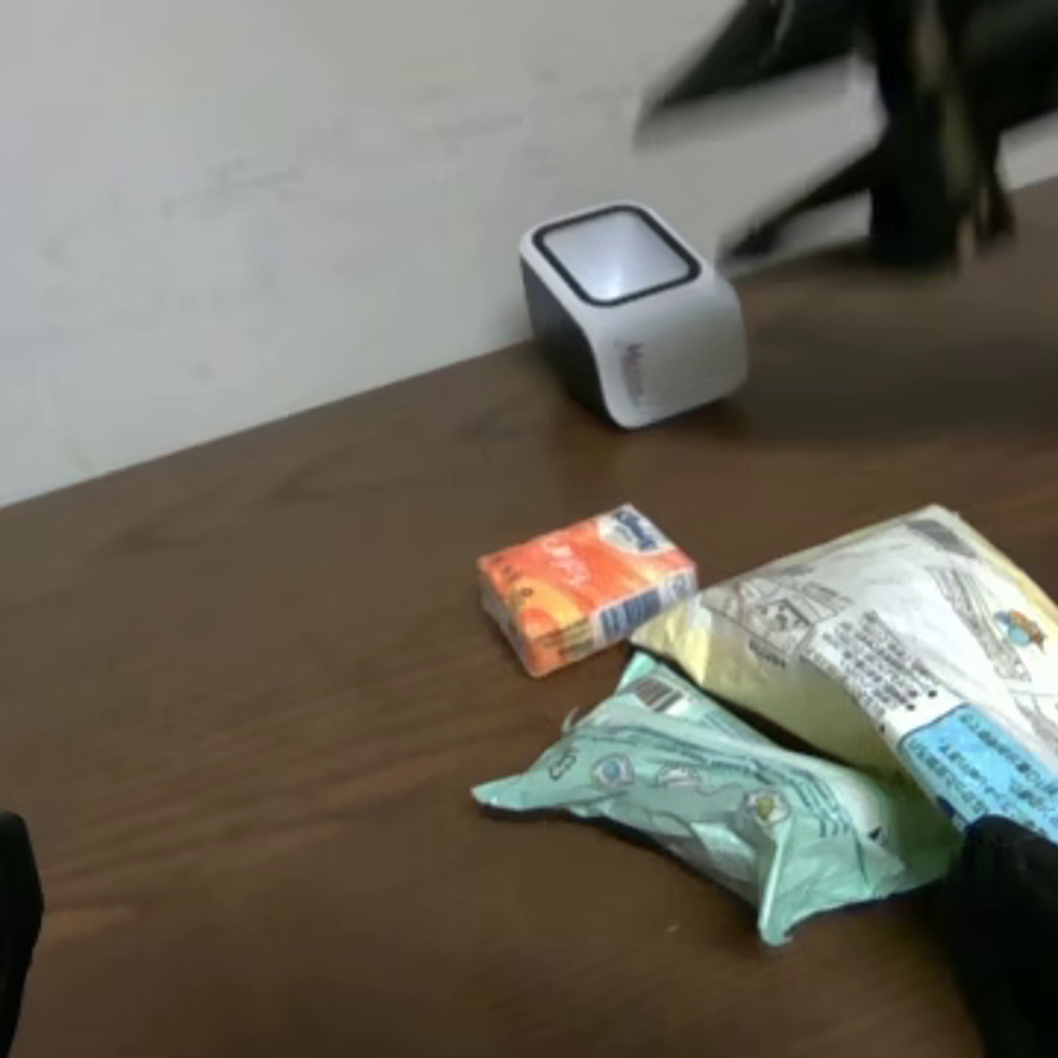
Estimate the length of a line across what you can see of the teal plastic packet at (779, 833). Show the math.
Physical span ≈ 10.1 cm
Endpoints: (569, 731), (899, 892)
Span in pixels = sqrt((899 - 569)^2 + (892 - 731)^2) = 367 px
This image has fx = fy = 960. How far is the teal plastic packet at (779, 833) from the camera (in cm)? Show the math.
Distance from the camera = focal length * physical span / span in pixels = 960 * 10.1 / 367 = 26.4 cm
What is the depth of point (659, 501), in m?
0.44
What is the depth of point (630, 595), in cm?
35.3
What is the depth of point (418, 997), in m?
0.26
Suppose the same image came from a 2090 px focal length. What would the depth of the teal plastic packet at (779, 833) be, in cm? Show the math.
Distance from the camera = focal length * physical span / span in pixels = 2090 * 10.1 / 367 = 57.5 cm
